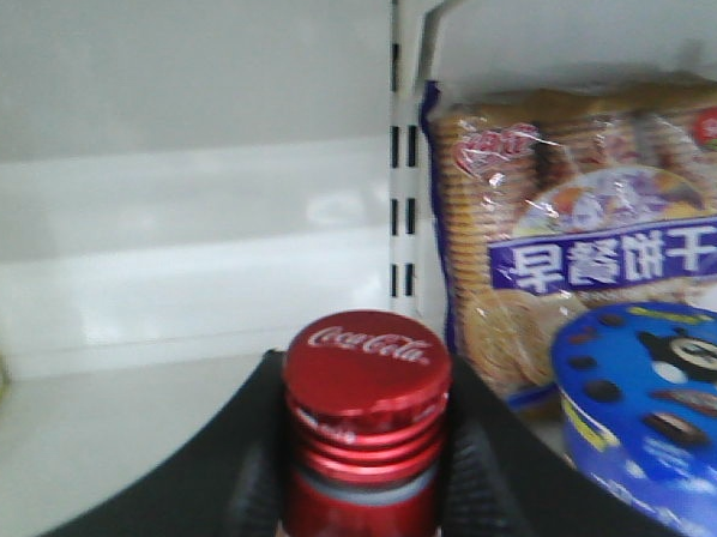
* **point (438, 172) z-depth:** 329 mm
* **point (300, 375)/point (0, 36) farther from lens:** point (0, 36)
* **point (312, 23) vs point (239, 408) farther:** point (312, 23)
* **point (542, 26) depth (from camera):** 352 mm
